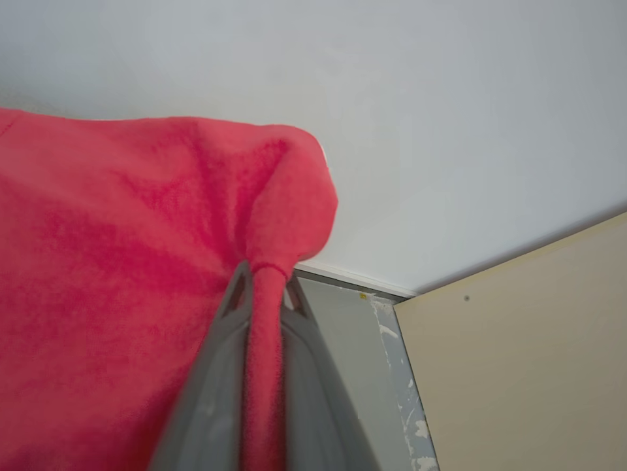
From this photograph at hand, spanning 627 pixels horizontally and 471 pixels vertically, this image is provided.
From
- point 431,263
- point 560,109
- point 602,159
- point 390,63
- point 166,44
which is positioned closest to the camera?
point 166,44

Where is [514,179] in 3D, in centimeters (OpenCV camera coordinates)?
(31.5, -8.7, 54.5)

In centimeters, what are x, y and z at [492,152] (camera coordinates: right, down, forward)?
(25.0, -11.7, 48.8)

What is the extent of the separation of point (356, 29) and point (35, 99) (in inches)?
13.25

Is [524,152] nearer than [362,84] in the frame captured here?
No

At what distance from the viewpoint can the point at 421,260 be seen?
695 millimetres

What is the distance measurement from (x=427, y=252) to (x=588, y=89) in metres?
0.343

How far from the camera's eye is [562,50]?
385 mm

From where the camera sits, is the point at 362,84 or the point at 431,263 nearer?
the point at 362,84

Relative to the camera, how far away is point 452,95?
1.337ft

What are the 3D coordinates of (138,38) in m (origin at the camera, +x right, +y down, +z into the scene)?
(-0.164, -0.185, 0.291)

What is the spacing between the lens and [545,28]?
1.190 feet

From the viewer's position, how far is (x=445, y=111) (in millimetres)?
423

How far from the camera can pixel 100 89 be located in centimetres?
31.5

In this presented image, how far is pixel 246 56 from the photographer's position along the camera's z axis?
32.5 centimetres

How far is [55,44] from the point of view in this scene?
27.6 centimetres

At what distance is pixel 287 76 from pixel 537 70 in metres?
0.290

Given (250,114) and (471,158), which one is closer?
(250,114)

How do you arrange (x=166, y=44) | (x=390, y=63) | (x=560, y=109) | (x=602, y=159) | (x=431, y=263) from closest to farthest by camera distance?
(x=166, y=44), (x=390, y=63), (x=560, y=109), (x=602, y=159), (x=431, y=263)

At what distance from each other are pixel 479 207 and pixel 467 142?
0.519ft

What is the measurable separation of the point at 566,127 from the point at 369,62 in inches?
12.25

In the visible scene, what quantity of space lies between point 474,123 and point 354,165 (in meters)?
0.158

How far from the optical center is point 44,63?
0.284 metres
